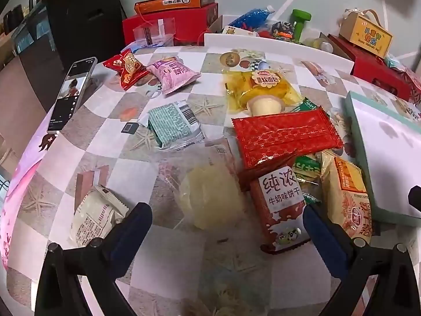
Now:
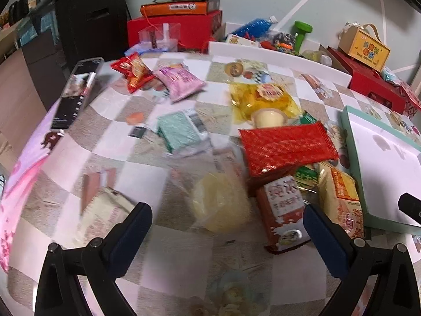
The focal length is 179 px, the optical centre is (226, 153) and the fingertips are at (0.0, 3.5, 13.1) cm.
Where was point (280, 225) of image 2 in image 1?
[277, 222]
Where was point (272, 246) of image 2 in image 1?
[269, 245]
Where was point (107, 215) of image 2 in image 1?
[98, 214]
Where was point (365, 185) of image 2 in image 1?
[373, 176]
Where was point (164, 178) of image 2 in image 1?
[154, 174]
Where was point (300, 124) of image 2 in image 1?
[300, 111]
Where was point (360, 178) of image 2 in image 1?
[367, 168]
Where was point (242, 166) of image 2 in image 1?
[237, 158]
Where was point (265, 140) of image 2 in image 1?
[260, 129]
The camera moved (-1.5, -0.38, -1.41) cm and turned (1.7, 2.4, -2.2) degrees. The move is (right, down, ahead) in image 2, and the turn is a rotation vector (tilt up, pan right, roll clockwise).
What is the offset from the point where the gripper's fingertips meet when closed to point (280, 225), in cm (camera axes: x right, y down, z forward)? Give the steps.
In image 1: (277, 222)
Lens distortion: too large to triangulate
Depth ≈ 14.2 cm
Right of the camera ≈ 4.7 cm
Down from the camera ≈ 6.2 cm
Offset = (right, down, depth) - fingertips = (4.7, 6.2, 14.2) - (0.0, 3.5, 13.1) = (4.7, 2.7, 1.1) cm
Between the fingers? no
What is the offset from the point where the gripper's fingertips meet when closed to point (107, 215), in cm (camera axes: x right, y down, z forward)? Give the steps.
In image 1: (98, 214)
Lens distortion: too large to triangulate
Depth ≈ 13.8 cm
Right of the camera ≈ -11.5 cm
Down from the camera ≈ 6.0 cm
Offset = (right, down, depth) - fingertips = (-11.5, 6.0, 13.8) - (0.0, 3.5, 13.1) = (-11.5, 2.5, 0.7) cm
Between the fingers? no
